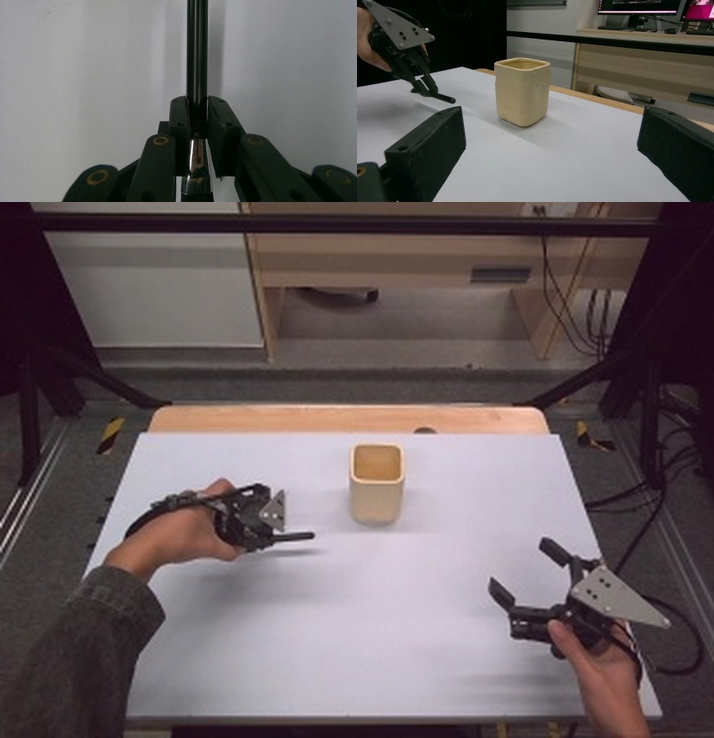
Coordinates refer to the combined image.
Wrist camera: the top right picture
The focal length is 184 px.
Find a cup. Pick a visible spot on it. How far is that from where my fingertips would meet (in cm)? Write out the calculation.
Where the fingertips would meet: at (549, 111), depth ~ 11.2 cm
Cup: at (522, 90), depth ~ 29.5 cm
Forward = object depth - fingertip depth = 29.5 - 11.2 = 18.3 cm
Right of the fingertips ~ -2.9 cm
Down from the fingertips ~ -2.3 cm
Straight-line distance = sqrt(forward**2 + right**2 + down**2) = sqrt(18.3**2 + (-2.9)**2 + (-2.3)**2) = 18.7 cm
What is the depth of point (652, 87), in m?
1.276
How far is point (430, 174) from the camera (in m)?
0.065
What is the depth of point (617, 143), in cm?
29.8
